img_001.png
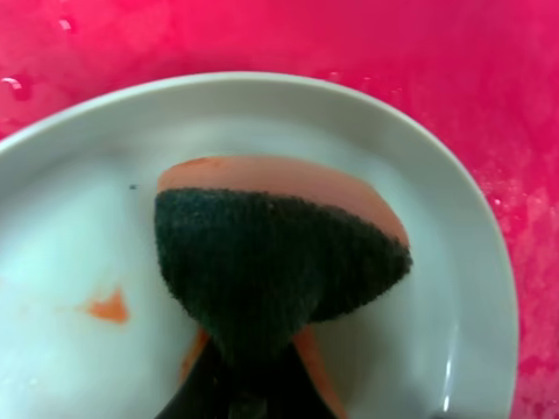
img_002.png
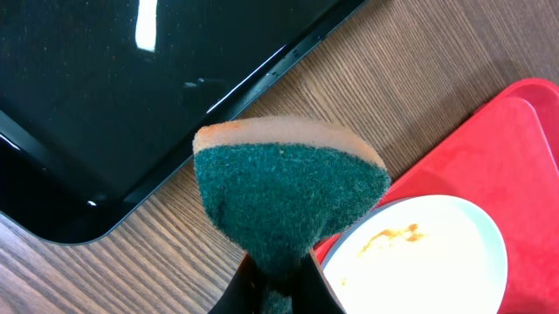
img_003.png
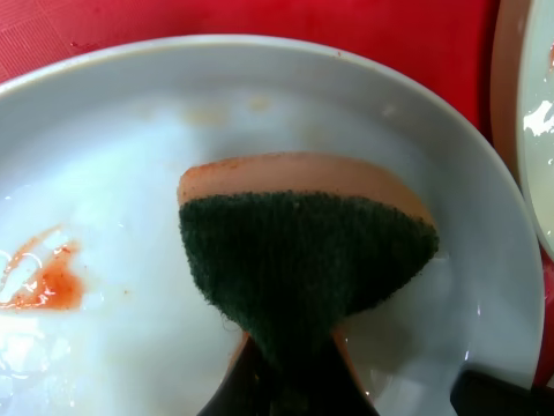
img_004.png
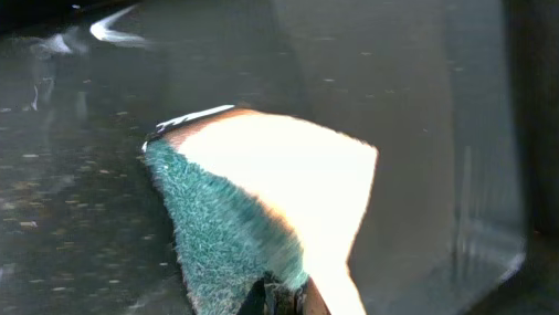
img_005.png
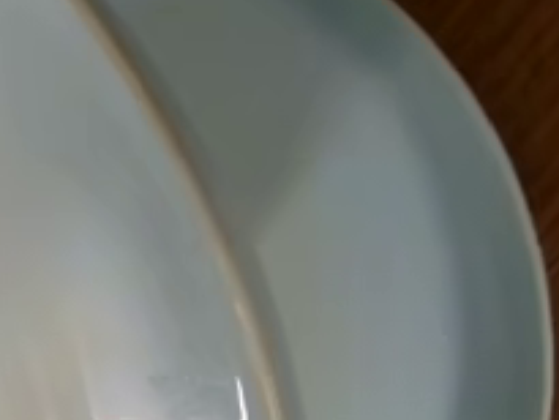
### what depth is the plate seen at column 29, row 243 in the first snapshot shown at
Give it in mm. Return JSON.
{"value_mm": 78}

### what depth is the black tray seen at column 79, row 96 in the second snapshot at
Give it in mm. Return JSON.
{"value_mm": 164}

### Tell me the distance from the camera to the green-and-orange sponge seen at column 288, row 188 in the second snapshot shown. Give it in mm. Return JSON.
{"value_mm": 69}

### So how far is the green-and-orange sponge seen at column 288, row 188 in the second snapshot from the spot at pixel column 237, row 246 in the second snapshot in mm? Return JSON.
{"value_mm": 156}

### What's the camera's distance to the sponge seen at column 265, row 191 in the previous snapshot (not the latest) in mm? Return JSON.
{"value_mm": 106}

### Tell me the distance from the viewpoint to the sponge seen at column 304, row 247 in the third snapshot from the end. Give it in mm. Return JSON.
{"value_mm": 71}

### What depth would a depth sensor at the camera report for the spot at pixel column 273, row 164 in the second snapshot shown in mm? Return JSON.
{"value_mm": 67}

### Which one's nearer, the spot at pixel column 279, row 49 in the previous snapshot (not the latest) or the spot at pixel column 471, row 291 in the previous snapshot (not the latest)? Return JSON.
{"value": "spot at pixel column 279, row 49 in the previous snapshot (not the latest)"}

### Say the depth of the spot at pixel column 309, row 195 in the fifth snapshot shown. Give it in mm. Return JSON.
{"value_mm": 193}

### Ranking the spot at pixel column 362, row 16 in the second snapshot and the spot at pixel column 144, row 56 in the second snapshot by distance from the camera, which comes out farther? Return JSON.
{"value": "spot at pixel column 362, row 16 in the second snapshot"}

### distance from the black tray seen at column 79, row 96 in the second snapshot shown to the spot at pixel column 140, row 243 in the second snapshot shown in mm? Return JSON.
{"value_mm": 101}

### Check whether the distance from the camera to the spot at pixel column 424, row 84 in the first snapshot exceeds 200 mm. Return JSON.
{"value": false}

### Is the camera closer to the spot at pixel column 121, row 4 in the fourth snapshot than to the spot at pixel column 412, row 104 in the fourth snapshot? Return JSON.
{"value": true}

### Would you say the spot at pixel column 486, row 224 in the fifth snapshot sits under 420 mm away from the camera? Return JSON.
{"value": true}

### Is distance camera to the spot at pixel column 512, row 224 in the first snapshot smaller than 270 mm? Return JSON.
{"value": true}

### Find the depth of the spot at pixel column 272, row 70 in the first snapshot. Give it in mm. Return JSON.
{"value_mm": 99}

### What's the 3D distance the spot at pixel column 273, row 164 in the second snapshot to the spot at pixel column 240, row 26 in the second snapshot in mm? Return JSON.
{"value_mm": 138}

